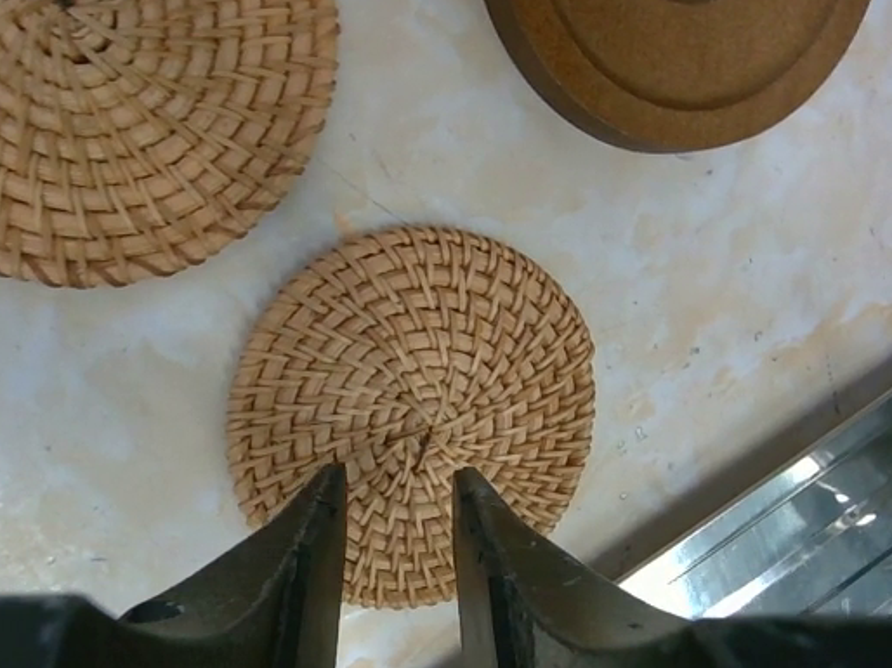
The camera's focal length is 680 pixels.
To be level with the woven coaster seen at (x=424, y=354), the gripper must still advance 3 cm.
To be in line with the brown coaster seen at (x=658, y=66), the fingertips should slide 6 cm right.
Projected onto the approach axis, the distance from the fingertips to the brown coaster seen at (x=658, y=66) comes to 9 cm.
